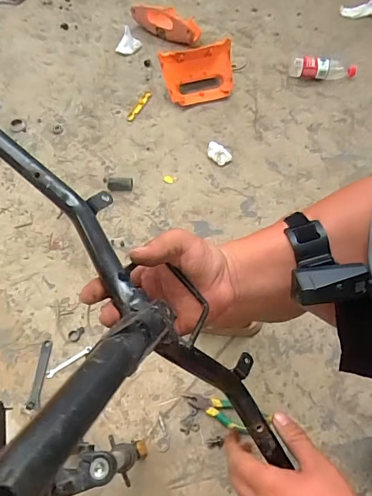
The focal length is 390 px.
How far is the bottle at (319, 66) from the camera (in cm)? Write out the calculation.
Opposite edges: (290, 66), (357, 72)
Physical size ≈ 22.9 cm
Apparent size = sqrt((357 - 290)^2 + (72 - 66)^2) = 67 px
Distance from the camera = focal length * physical size / apparent size = 390 * 22.9 / 67 = 133.3 cm
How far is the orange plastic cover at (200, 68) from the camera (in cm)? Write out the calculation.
Opposite edges: (164, 82), (232, 67)
Physical size ≈ 23.7 cm
Apparent size = sqrt((232 - 164)^2 + (82 - 67)^2) = 70 px
Distance from the camera = focal length * physical size / apparent size = 390 * 23.7 / 70 = 132.0 cm
